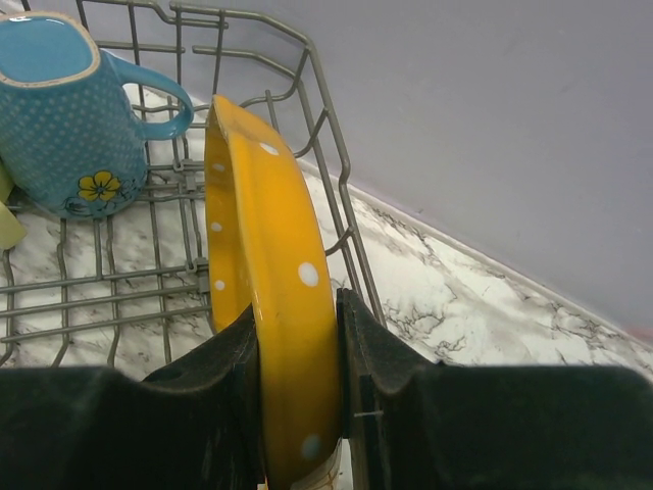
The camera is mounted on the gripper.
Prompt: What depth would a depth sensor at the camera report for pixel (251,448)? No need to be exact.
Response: roughly 8 cm

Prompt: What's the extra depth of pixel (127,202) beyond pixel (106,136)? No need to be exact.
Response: roughly 5 cm

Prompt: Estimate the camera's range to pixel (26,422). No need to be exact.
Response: roughly 3 cm

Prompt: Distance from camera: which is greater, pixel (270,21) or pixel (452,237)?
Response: pixel (452,237)

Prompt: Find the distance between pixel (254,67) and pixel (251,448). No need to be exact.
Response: roughly 30 cm

